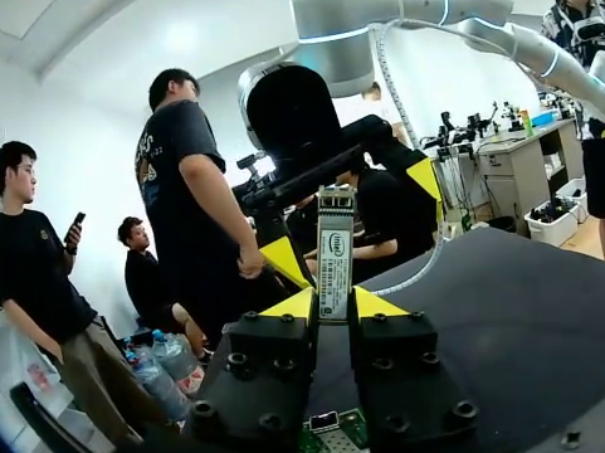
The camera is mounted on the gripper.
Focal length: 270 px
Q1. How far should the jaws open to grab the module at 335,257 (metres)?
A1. 0.014 metres

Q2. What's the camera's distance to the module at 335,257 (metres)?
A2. 0.099 metres

